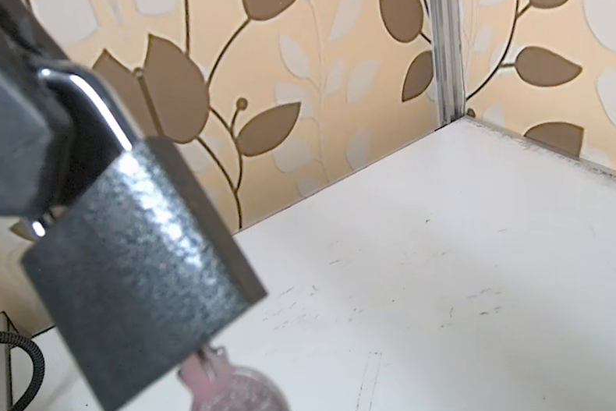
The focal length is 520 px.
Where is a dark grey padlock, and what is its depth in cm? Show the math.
Position in the image: (140, 263)
Opposite edges: (25, 272), (190, 170)
Size in the image = sqrt((190 - 25)^2 + (272 - 170)^2) = 194 px
Real size: about 3.0 cm
Depth = focal length * real size / size in the image = 520 * 3.0 / 194 = 8.0 cm
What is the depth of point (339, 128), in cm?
83.1
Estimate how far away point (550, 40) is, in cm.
70.0
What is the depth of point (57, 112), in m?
0.08
